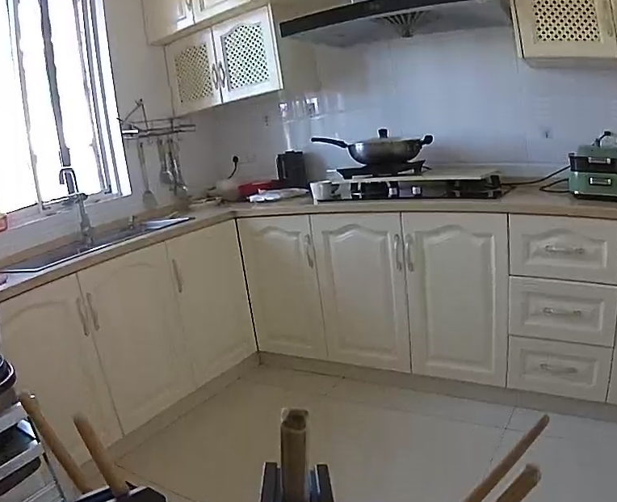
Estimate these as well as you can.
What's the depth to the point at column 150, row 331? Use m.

1.862

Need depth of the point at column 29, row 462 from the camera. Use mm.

820

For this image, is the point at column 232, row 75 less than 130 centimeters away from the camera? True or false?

false

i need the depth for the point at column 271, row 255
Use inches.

87.7

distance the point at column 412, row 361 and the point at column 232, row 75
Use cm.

163.2

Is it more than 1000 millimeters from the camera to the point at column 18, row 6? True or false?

true

